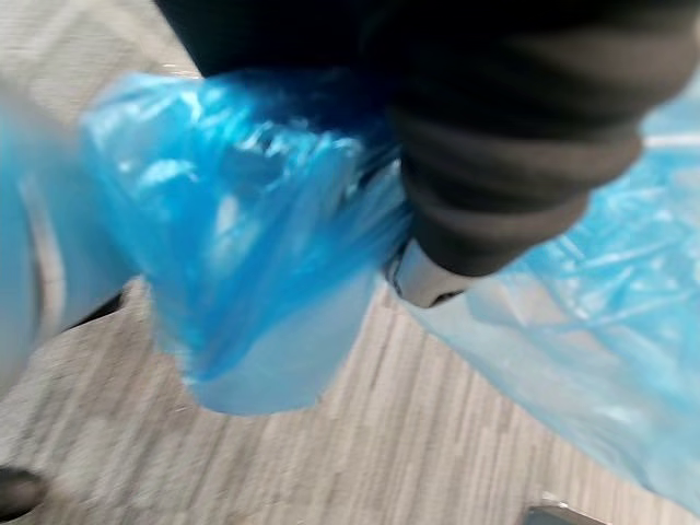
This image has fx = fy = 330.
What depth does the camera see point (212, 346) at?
~8.5 cm.
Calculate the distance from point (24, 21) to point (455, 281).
~73.4 cm.
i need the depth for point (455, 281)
~7.6 cm.
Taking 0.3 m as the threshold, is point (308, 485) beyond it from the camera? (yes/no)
Yes.
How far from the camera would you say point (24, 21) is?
~45.9 cm.
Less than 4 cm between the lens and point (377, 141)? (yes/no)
No.
